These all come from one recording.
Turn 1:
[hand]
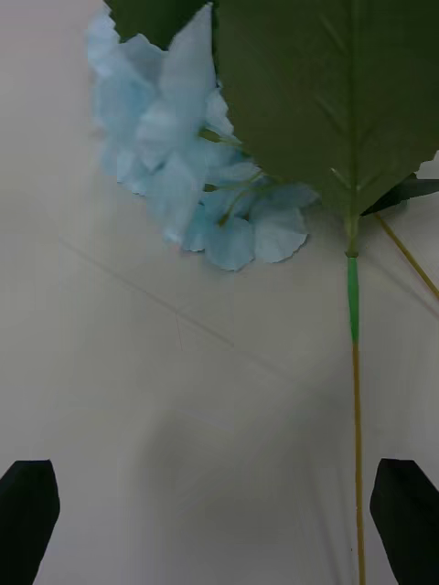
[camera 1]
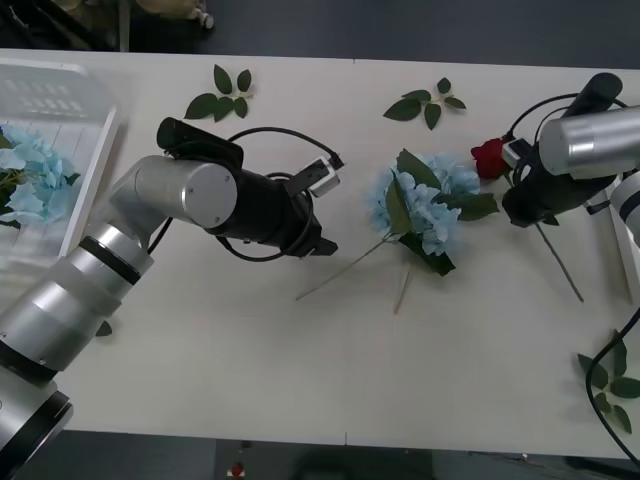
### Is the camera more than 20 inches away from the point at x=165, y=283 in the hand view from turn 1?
no

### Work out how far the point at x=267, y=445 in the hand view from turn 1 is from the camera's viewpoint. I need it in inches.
7.0 inches

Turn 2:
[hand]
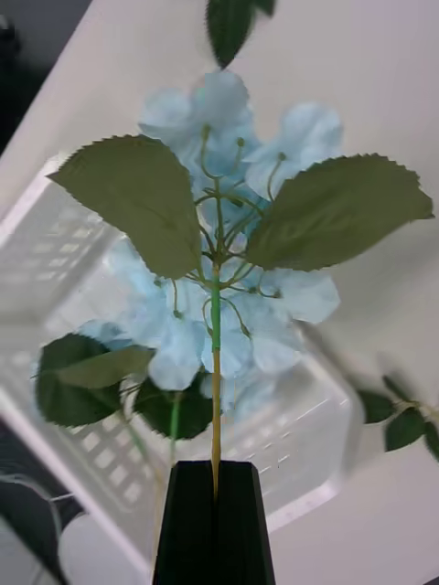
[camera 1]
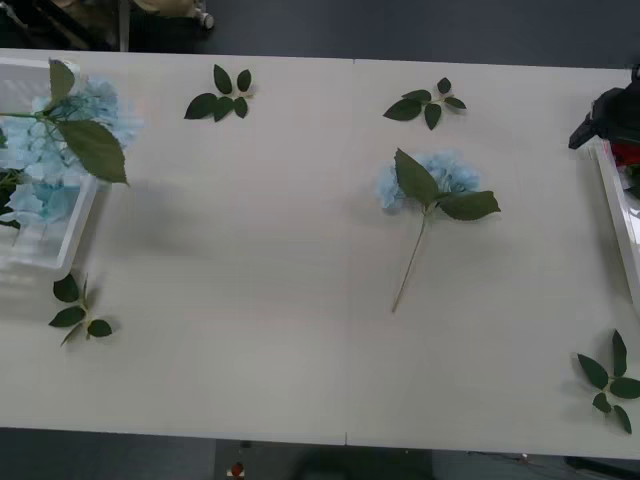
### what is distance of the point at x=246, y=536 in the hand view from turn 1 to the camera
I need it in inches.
6.4 inches

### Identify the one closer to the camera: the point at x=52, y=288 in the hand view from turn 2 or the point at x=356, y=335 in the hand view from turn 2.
the point at x=356, y=335 in the hand view from turn 2

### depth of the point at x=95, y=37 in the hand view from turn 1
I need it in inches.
6.4 inches

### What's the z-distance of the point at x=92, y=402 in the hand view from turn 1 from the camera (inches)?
6.6 inches

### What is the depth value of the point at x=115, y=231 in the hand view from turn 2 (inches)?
16.7 inches

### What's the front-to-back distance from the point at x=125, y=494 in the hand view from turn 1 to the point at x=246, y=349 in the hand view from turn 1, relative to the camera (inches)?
1.2 inches

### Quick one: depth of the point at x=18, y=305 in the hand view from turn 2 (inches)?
16.8 inches

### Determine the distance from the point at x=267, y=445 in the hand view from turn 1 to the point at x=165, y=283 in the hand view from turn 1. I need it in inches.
3.8 inches

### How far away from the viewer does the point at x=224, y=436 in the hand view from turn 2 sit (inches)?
17.2 inches

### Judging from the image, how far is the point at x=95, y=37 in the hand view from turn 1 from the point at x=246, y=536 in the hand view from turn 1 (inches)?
9.4 inches

